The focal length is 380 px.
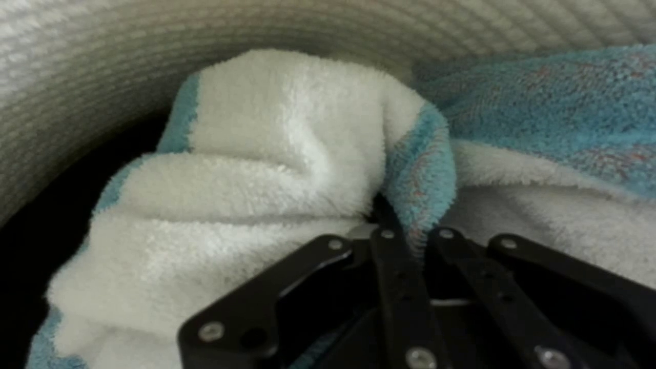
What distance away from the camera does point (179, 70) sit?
184 mm

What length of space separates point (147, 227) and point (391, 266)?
0.250 feet

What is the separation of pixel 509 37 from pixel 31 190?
0.26m

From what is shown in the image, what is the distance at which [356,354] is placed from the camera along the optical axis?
8.1 centimetres

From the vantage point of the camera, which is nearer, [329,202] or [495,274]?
[495,274]

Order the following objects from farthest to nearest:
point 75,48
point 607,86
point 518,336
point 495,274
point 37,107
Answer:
point 37,107 → point 75,48 → point 607,86 → point 495,274 → point 518,336

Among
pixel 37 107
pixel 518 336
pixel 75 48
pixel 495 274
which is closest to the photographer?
pixel 518 336

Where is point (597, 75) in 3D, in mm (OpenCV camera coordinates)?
(88, -36, 123)

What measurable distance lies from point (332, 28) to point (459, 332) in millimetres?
138

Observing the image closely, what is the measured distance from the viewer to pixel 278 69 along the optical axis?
138mm

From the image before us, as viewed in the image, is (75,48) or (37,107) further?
(37,107)

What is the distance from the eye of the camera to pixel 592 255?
12.4 centimetres

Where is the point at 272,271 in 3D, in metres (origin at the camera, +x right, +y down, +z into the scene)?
(-0.017, 0.025, 0.107)

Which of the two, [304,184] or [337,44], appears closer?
[304,184]

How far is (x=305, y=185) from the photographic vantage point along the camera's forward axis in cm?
13.1

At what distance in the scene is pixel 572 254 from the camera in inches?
5.00

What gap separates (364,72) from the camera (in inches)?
5.74

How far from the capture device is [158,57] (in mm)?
169

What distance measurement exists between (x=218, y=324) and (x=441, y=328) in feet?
0.17

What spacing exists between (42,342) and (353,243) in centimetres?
11.2

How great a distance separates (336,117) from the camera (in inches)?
5.55

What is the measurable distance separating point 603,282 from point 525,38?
0.10 meters

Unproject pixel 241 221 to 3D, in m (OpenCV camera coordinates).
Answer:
(-0.030, 0.012, 0.127)
